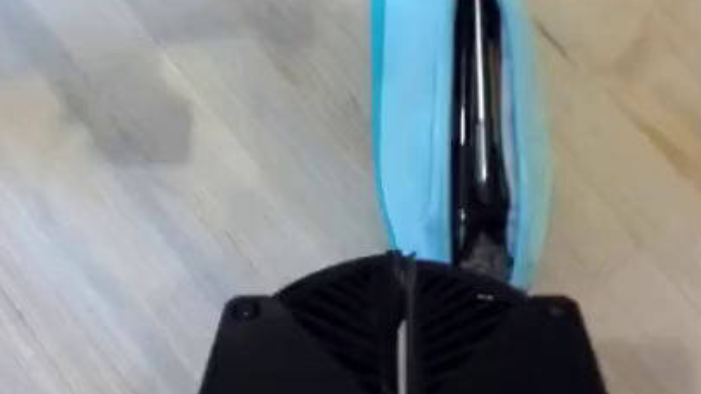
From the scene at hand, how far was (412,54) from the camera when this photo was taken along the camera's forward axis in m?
0.31

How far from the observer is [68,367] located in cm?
36.0

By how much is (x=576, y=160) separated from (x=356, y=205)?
0.13m

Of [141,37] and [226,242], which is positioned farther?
[141,37]

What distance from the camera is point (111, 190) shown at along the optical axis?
377 mm

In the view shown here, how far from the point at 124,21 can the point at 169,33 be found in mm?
29

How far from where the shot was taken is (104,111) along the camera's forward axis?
0.39 m

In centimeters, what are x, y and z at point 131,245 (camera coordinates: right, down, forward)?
(-12.4, 2.8, 37.0)

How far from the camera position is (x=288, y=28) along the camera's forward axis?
386 mm

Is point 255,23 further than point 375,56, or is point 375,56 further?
point 255,23

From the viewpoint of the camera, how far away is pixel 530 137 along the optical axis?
0.974 ft

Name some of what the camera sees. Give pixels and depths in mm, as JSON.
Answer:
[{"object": "bag", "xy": [406, 66], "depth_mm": 316}]

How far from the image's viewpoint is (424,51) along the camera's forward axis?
297mm

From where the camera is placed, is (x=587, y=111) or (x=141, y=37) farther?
(x=141, y=37)

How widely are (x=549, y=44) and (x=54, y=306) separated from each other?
32.1 cm

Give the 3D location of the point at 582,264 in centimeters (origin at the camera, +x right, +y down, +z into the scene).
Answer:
(12.8, 3.8, 34.3)

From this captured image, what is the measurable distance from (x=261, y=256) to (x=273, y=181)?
4.3 cm

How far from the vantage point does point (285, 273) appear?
35.8 centimetres
